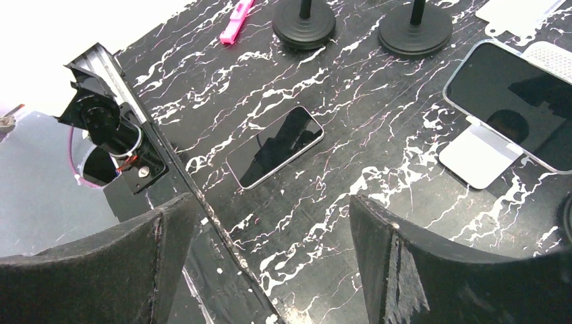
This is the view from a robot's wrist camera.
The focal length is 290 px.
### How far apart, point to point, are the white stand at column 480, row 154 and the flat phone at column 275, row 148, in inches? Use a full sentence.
Taking depth into account, the white stand at column 480, row 154 and the flat phone at column 275, row 148 are 10.7 in apart.

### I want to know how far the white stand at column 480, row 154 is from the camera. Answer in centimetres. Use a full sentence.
Measured from the camera, the white stand at column 480, row 154 is 36.5 cm away.

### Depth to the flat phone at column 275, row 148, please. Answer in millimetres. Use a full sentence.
Along the camera's viewing axis, the flat phone at column 275, row 148 is 439 mm out.

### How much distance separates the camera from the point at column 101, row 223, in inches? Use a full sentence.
The estimated depth of the point at column 101, row 223 from the camera is 18.4 in.

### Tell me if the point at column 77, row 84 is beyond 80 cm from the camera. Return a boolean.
false

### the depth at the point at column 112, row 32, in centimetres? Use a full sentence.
The point at column 112, row 32 has a depth from the camera of 66.3 cm.

